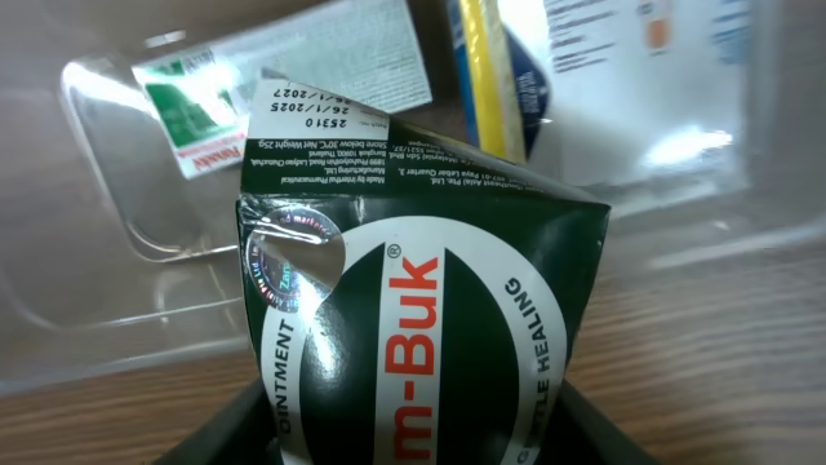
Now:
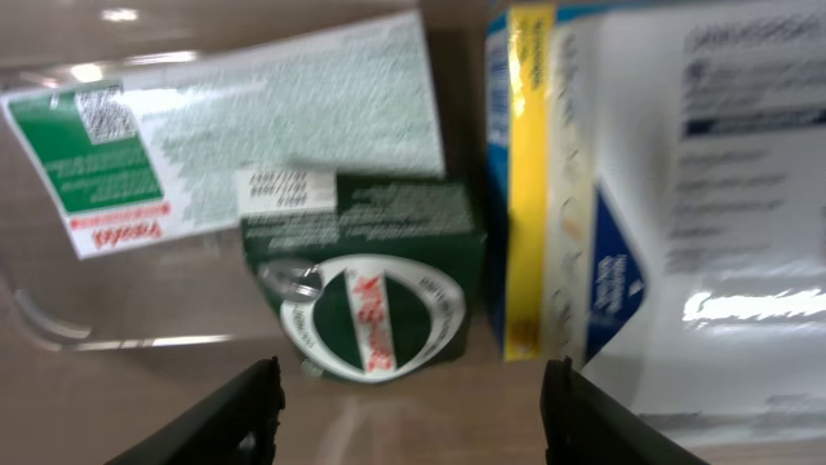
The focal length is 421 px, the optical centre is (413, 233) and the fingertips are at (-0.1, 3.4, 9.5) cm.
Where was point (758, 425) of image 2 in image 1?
[654, 186]
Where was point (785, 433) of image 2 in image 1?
[679, 192]
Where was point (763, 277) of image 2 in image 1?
[616, 63]
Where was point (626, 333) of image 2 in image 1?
[545, 126]
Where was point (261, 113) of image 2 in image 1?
[302, 59]
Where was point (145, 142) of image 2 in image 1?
[228, 88]
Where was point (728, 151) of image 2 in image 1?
out of view
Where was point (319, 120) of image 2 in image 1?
[341, 60]
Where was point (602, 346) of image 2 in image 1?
[534, 141]
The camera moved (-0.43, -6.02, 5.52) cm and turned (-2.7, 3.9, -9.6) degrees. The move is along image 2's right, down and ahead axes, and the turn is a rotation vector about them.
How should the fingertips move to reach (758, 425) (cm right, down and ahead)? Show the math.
Same point in image 1: (654, 186)
Lens distortion: small
Corrected for the turn = (654, 186) rotated by (2.7, -3.9, 9.6) degrees = (624, 205)
Shift in y = 205 − 425 = -220 px
Pixels from centre = 205 − 233 = -28 px
Depth = (focal length × move down − pixels from centre × move ahead) / shift = (421 × (-6.02) − (-28) × 5.52) / (-220) = (-2534.42 − (-154.56)) / (-220) = -2379.86 / (-220) = 10.8 cm
Right of the camera ≈ 9.0 cm
Down from the camera ≈ 5.0 cm
Offset = (right, down, depth) − fingertips = (9.0, 5.0, 10.8) − (-0.1, 3.4, 9.5) = (9.1, 1.6, 1.3) cm
Between the fingers? no
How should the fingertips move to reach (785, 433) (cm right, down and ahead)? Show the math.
Same point in image 1: (679, 192)
Lens distortion: small
Corrected for the turn = (679, 192) rotated by (2.7, -3.9, 9.6) degrees = (646, 215)
Shift in y = 215 − 433 = -218 px
Pixels from centre = 215 − 233 = -18 px
Depth = (focal length × move down − pixels from centre × move ahead) / shift = (421 × (-6.02) − (-18) × 5.52) / (-218) = (-2534.42 − (-99.36)) / (-218) = -2435.06 / (-218) = 11.2 cm
Right of the camera = (x − centre x) × depth / focal length = (785 − 413) × 11.2 / 421 = 9.9 cm
Down from the camera = (y − centre y) × depth / focal length = (433 − 233) × 11.2 / 421 = 5.3 cm
Offset = (right, down, depth) − fingertips = (9.9, 5.3, 11.2) − (-0.1, 3.4, 9.5) = (10.0, 1.9, 1.7) cm
Between the fingers? no
